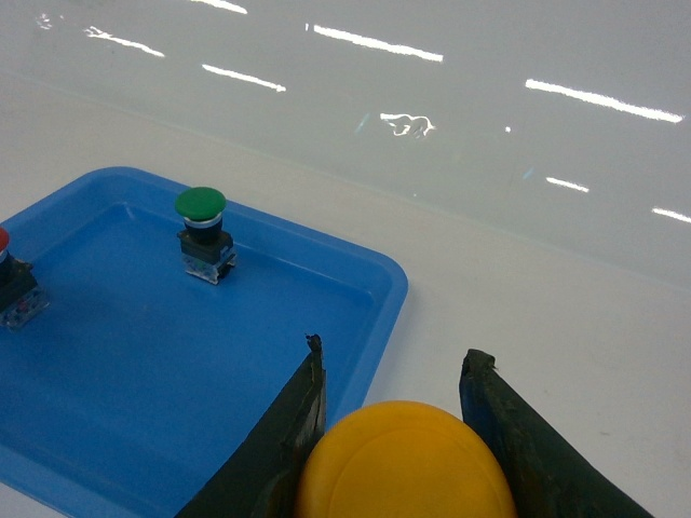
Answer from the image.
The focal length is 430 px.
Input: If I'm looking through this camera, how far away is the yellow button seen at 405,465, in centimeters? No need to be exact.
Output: 7 cm
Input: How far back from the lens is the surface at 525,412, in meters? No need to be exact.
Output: 0.08 m
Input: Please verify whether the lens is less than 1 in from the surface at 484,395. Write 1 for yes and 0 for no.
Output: 0
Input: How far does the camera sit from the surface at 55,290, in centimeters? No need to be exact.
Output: 35 cm
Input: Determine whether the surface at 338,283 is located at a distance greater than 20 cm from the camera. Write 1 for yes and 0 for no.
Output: 1
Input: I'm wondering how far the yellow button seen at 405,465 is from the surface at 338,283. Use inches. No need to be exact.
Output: 13 in
